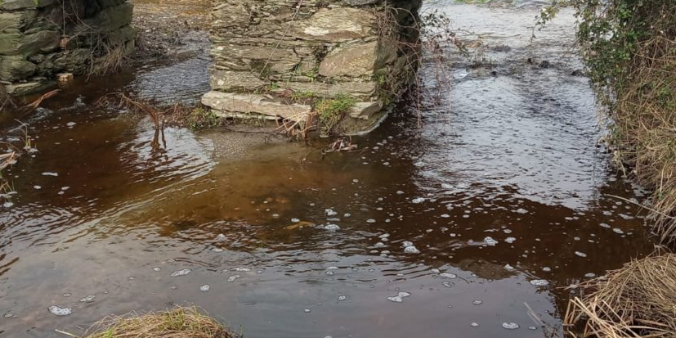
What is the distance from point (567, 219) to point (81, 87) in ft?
21.5

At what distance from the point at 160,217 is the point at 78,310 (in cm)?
136

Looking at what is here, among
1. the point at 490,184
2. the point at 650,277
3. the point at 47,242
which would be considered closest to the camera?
the point at 650,277

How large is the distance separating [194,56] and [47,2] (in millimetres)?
2477

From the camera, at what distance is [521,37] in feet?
36.9

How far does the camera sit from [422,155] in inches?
266

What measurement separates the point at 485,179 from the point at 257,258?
237cm

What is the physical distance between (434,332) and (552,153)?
10.6 ft

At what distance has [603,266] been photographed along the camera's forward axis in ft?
15.9

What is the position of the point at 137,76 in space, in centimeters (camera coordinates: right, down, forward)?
(-290, -134, 944)

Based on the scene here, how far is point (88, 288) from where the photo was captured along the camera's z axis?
4.51 m

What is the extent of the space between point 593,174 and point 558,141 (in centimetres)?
84

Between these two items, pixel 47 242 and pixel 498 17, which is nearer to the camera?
pixel 47 242

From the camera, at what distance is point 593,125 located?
24.4 ft

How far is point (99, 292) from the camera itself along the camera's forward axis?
447 cm

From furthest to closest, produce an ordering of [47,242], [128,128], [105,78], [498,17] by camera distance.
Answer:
[498,17] → [105,78] → [128,128] → [47,242]

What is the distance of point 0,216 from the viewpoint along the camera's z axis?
5498 mm

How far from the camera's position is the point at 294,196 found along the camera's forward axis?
589cm

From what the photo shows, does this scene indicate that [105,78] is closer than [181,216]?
No

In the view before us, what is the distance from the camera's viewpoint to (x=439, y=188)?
6011mm

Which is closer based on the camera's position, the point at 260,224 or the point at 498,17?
the point at 260,224

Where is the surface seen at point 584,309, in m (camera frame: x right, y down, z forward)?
(1.44, 0.82, 3.98)

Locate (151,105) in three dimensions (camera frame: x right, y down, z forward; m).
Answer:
(-2.34, -0.79, 8.20)
